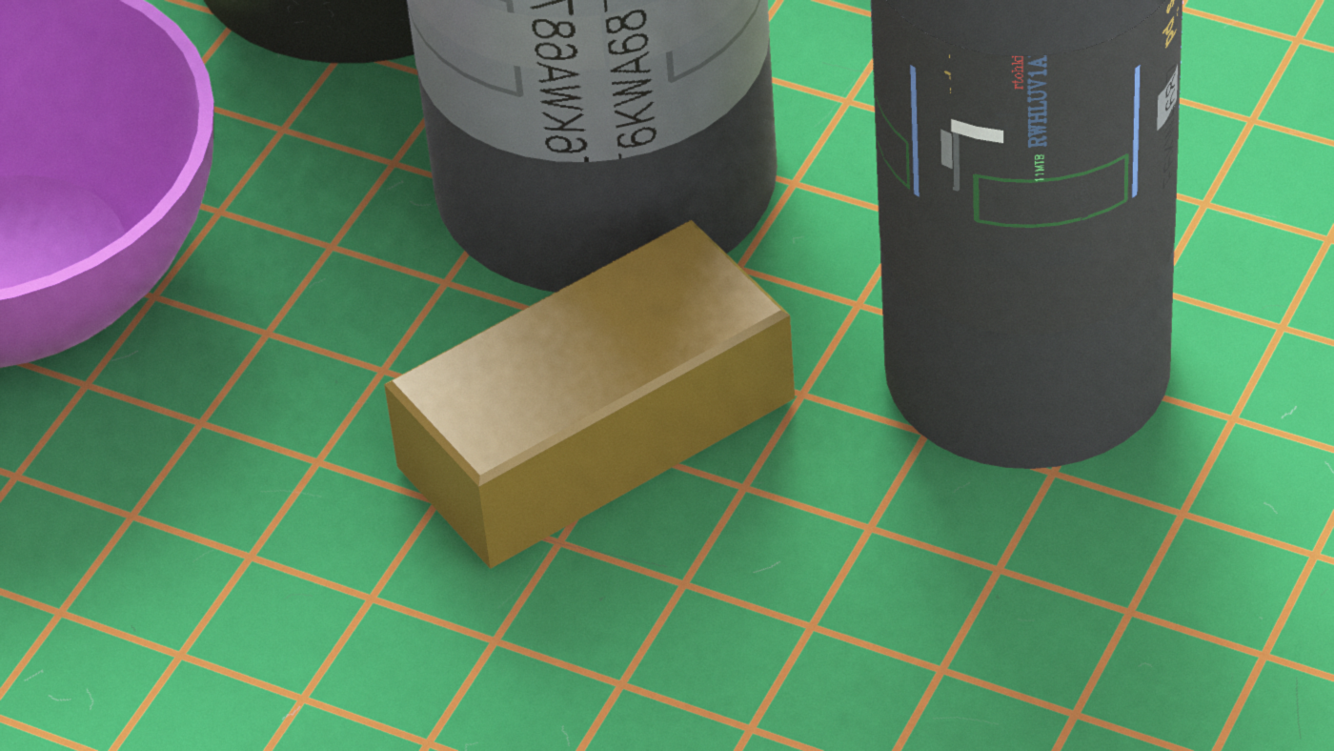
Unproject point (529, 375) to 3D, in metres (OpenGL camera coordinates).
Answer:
(-0.028, 0.000, -0.890)

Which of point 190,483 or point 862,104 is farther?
point 862,104

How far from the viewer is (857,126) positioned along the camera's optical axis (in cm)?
97.4

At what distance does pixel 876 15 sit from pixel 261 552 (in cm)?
17.2

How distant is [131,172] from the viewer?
962 millimetres

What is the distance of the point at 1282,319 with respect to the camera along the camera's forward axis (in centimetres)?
92.5

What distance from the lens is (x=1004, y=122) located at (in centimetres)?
83.0

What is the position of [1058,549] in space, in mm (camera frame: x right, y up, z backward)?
(79, -35, -886)

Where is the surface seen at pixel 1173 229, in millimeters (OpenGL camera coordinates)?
(102, 29, -881)

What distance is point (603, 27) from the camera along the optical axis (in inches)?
34.90

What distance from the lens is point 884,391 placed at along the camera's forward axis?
0.918 m

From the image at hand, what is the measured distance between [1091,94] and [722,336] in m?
0.106

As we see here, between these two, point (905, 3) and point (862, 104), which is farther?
point (862, 104)

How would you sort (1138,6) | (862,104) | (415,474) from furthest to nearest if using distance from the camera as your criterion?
(862,104)
(415,474)
(1138,6)

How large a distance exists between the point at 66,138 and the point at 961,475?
21.8 cm

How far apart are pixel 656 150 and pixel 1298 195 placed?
14.4cm

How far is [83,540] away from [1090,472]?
20.8 centimetres

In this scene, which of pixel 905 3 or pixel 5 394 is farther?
pixel 5 394

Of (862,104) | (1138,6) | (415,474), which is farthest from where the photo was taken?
(862,104)

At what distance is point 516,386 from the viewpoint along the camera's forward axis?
0.888 metres

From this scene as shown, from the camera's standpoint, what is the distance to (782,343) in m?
0.903

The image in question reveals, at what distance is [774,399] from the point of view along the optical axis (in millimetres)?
913

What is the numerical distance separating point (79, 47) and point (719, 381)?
0.172 m
